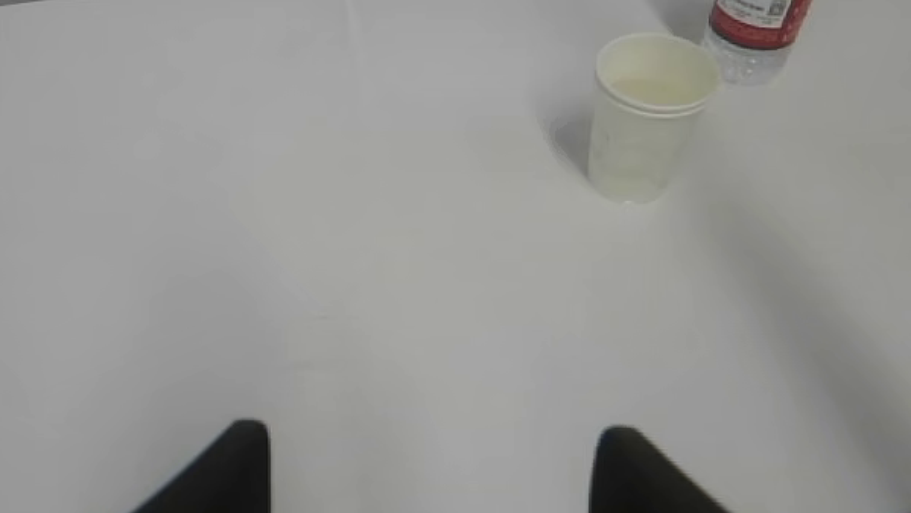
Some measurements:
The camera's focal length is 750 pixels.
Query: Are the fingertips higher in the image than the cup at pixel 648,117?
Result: No.
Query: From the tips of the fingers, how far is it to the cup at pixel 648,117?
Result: 34.7 cm.
